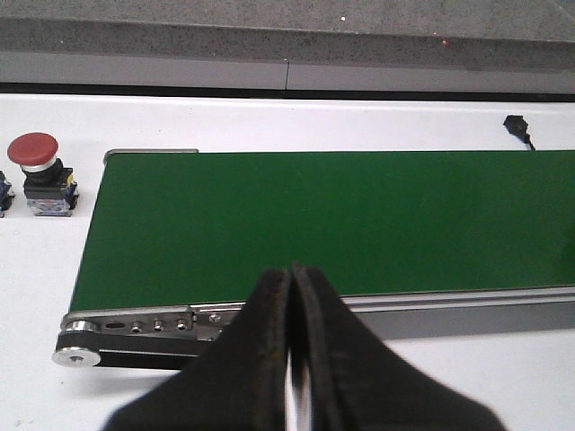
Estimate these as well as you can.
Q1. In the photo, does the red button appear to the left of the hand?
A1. Yes.

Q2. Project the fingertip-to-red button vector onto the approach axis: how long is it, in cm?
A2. 27.0

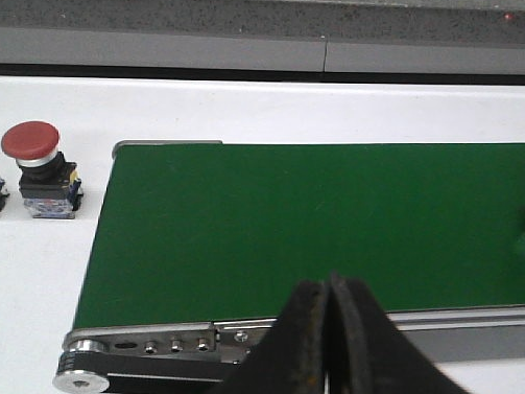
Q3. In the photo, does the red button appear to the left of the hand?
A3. Yes.

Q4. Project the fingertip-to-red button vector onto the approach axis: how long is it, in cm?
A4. 26.8

